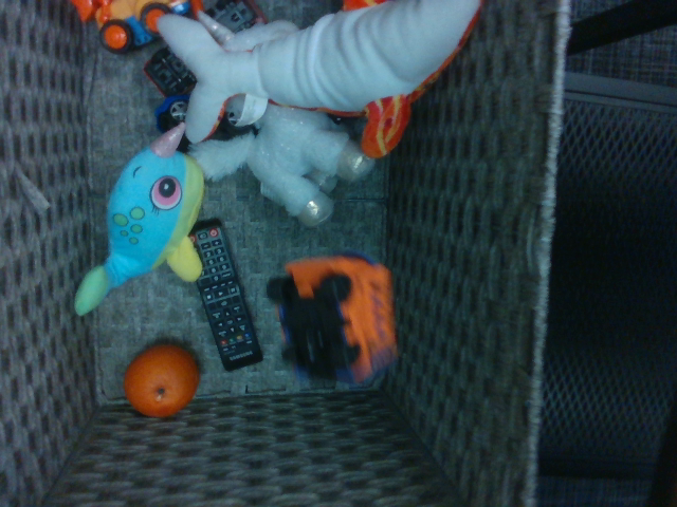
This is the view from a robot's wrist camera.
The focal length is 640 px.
<question>How far does the spot at pixel x=159, y=88 lie from the point of view of this shot? No need to be exact. Tell me briefly.</question>
<answer>Around 611 millimetres.</answer>
<question>Estimate how far from the lens the black remote at x=224, y=295 is. No need to be exact. Tell me briefly.</question>
<answer>Around 658 millimetres.</answer>
<question>In three-dimensional space, how far apart are the basket at x=467, y=211 and the orange fruit at x=162, y=379? No need to be exact. Tell me briefly.</question>
<answer>It's about 337 millimetres.</answer>
<question>Depth reading at the orange fruit at x=162, y=379? No need to be exact. Tell me briefly.</question>
<answer>Roughly 623 millimetres.</answer>
<question>From where this photo was taken, how far away is the spot at pixel x=93, y=36? No need to be exact. Tell me briefly.</question>
<answer>619 millimetres or so.</answer>
